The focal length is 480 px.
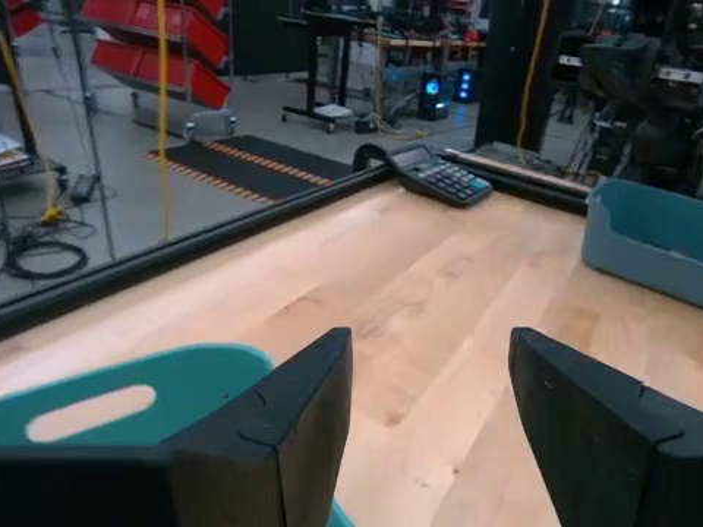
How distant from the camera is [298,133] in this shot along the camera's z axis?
4238mm

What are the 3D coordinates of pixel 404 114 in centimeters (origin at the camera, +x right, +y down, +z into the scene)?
(58.0, -158.8, 505.3)

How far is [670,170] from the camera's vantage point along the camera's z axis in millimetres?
599

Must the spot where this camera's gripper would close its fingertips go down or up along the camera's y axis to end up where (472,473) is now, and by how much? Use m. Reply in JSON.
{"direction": "down", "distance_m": 0.102}

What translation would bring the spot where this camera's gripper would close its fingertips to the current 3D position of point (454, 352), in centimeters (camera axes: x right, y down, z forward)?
(6.2, 5.0, 26.2)

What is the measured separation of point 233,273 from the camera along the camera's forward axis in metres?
0.450

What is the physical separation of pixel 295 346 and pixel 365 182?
1.226ft

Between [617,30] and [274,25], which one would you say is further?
[274,25]

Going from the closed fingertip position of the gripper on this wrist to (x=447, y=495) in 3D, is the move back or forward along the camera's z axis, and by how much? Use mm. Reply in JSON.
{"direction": "forward", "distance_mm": 148}

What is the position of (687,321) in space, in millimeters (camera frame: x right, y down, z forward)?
(333, 57, 436)

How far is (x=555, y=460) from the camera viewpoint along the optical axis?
0.267ft

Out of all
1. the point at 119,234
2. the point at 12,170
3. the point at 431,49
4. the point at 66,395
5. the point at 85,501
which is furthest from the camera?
the point at 431,49

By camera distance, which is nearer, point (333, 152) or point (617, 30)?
point (617, 30)

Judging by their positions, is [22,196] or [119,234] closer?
[119,234]

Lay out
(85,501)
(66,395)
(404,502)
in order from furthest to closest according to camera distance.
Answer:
1. (404,502)
2. (66,395)
3. (85,501)

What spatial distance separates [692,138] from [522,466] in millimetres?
519

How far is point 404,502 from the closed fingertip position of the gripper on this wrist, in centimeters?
17.9

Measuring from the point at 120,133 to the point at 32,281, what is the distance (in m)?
2.094

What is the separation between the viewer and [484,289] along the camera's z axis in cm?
46.2

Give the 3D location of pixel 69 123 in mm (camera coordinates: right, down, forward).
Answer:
(-2091, -1044, 3738)

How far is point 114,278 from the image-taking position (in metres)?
0.406

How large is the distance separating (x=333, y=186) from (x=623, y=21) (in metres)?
0.407

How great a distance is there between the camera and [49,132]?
3.511m

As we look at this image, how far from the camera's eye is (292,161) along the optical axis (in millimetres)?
3498

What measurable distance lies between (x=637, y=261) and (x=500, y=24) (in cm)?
369.2

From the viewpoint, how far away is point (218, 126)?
386.1 centimetres

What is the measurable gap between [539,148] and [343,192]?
12.336ft
